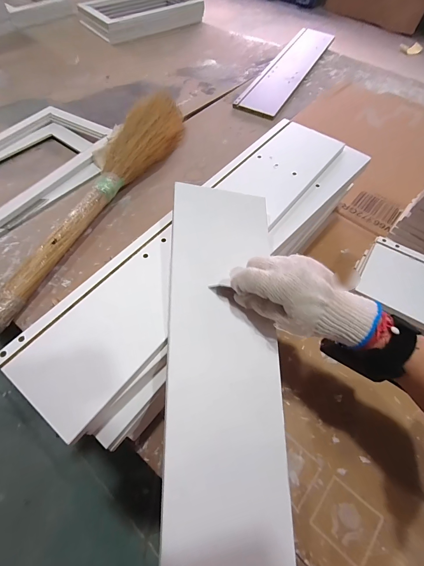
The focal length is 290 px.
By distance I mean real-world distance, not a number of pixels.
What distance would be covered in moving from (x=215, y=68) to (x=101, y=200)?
0.710m

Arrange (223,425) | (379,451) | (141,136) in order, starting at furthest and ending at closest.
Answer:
(141,136), (379,451), (223,425)

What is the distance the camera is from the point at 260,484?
27.5 centimetres

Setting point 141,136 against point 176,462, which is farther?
point 141,136

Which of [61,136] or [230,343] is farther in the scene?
[61,136]

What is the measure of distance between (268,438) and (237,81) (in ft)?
3.261

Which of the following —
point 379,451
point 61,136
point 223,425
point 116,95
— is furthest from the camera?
point 116,95

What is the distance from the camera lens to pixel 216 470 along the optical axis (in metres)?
0.271

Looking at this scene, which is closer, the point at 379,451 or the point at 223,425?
the point at 223,425

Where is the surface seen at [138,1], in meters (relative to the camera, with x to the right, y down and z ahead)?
(-0.294, -1.129, 1.157)

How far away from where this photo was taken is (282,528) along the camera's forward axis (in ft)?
0.865

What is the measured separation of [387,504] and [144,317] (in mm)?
355

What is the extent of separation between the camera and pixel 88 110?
2.659ft

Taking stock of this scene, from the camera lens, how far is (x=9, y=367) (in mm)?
280

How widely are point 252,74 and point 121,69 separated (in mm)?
422

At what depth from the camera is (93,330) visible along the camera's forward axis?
31.0 centimetres

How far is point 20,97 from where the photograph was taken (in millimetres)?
863

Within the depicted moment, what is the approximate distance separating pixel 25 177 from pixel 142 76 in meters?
0.549

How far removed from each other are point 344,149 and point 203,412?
1.533 ft

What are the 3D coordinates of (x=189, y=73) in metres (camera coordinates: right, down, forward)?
(-0.072, -0.661, 0.910)

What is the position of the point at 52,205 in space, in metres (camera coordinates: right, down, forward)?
(-0.326, -0.159, 0.590)

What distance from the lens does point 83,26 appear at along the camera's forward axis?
104.7 cm

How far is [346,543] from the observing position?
317mm
